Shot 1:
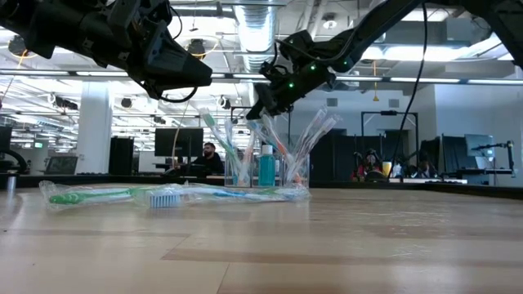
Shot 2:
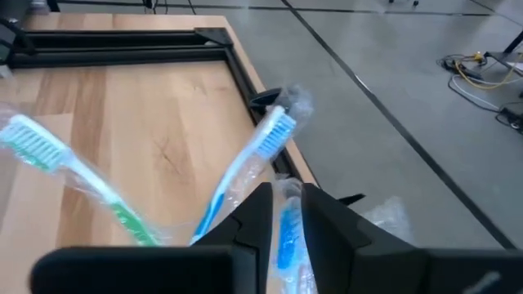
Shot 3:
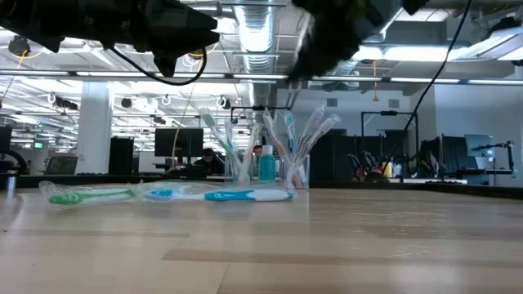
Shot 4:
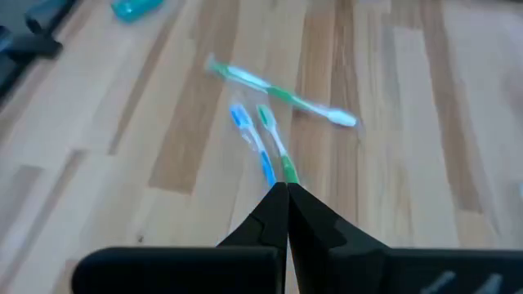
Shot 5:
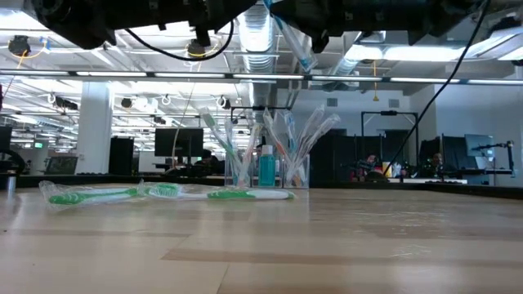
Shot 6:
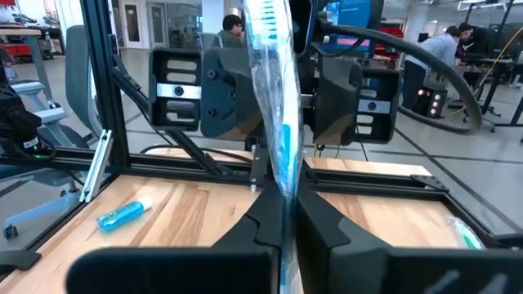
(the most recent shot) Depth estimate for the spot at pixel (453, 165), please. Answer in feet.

9.0 ft

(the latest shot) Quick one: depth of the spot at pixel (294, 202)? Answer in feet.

0.3 ft

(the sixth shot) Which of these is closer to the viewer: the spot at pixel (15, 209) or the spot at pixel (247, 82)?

the spot at pixel (247, 82)

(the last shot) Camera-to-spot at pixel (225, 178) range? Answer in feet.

1.9 ft

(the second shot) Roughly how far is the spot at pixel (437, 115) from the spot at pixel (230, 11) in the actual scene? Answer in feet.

6.8 ft

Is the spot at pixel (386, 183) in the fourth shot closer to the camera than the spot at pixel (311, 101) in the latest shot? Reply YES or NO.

NO

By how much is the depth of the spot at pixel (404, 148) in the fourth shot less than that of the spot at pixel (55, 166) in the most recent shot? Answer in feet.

1.0 ft

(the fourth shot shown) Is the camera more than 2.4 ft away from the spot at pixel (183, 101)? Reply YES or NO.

NO

